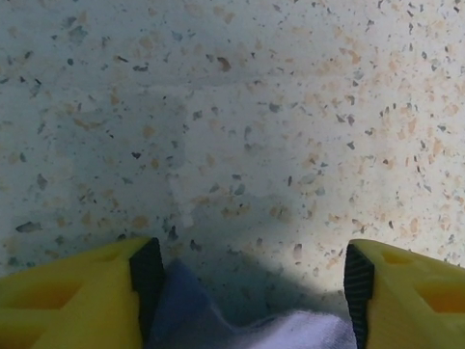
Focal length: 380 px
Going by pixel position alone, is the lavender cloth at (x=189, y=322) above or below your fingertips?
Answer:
Below.
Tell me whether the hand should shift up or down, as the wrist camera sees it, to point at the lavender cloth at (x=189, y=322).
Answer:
Down.
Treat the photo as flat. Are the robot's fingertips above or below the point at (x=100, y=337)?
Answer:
Above.
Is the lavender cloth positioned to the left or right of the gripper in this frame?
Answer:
Left.
